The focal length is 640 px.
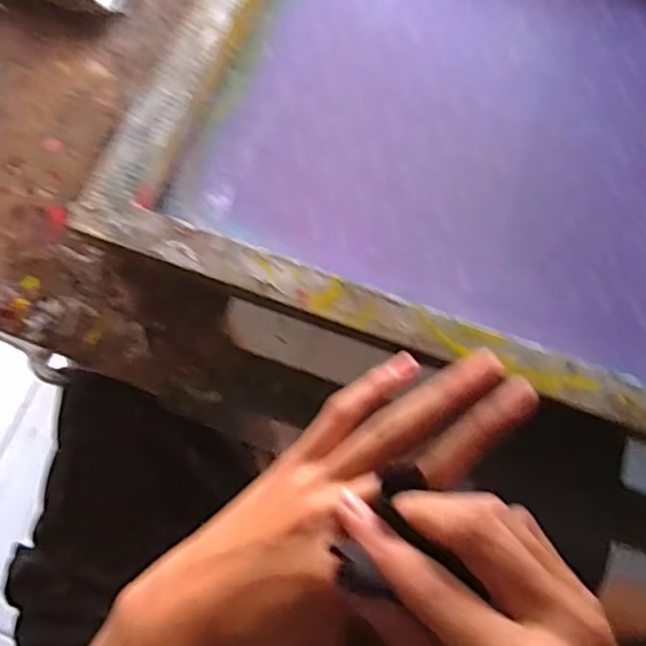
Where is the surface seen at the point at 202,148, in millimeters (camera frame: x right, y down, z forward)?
(-91, -134, 478)

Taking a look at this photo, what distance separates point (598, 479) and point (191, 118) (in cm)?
40.2

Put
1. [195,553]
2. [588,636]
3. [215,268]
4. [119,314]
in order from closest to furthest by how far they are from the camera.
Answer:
1. [588,636]
2. [195,553]
3. [215,268]
4. [119,314]

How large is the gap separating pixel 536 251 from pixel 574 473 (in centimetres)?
16.7

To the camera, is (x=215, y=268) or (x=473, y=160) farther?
(x=473, y=160)

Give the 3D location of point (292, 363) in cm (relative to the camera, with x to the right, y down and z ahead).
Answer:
(-2.0, 2.5, 44.6)

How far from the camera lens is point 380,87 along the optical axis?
49.0 centimetres

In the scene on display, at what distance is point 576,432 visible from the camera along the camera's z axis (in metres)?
0.477

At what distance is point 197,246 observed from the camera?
0.425 m

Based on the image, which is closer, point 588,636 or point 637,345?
point 588,636

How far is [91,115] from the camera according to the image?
0.499m

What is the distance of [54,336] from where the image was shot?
46.3cm

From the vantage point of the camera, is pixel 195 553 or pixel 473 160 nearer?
pixel 195 553

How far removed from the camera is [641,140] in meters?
0.467

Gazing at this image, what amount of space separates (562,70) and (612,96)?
1.73 inches

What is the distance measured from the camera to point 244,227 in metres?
0.471

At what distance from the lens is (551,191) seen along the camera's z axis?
0.465m

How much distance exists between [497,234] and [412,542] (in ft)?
0.903

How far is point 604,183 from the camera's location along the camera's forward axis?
0.463m

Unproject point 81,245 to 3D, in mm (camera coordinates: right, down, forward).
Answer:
(-174, -59, 472)

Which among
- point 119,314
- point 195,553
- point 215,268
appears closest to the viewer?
point 195,553

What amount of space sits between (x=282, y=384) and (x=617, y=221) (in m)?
0.272

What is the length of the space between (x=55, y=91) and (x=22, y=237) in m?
0.124
